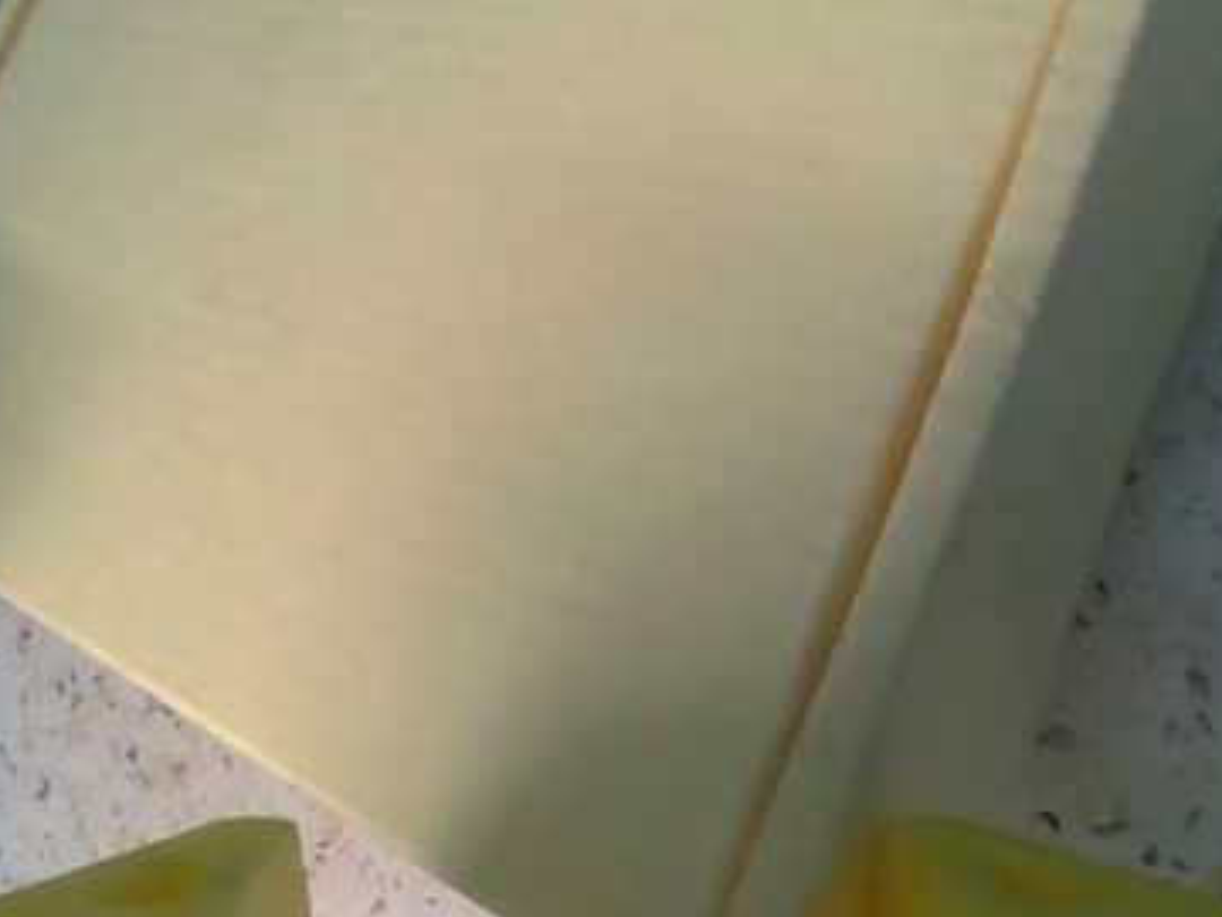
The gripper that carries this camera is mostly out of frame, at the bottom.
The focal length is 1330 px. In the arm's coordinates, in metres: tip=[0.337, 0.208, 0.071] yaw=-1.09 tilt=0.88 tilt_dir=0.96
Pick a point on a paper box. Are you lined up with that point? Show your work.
Paper box: pixel (561, 310)
Where the gripper would land if lowered vertically: (621, 879)
Error right in the picture ≈ -0.005 m
Error up in the picture ≈ 0.046 m
Picture right, in the arm's axes = (cos(yaw), sin(yaw)) = (cos(-1.09), sin(-1.09)) = (0.462, -0.887)
Picture up, in the arm's axes = (-sin(yaw), cos(yaw)) = (0.887, 0.462)
Move = error right · picture right + error up · picture up = -0.005 · (0.462, -0.887) + 0.046 · (0.887, 0.462) = (0.038, 0.026) m
New position = tip + move = (0.337, 0.208) + (0.038, 0.026) = (0.375, 0.234) m
Distance to move = √(0.038² + 0.026²) = 0.046 m
Lined up (within 0.02 m)? 0.046 ≥ 0.02, so no
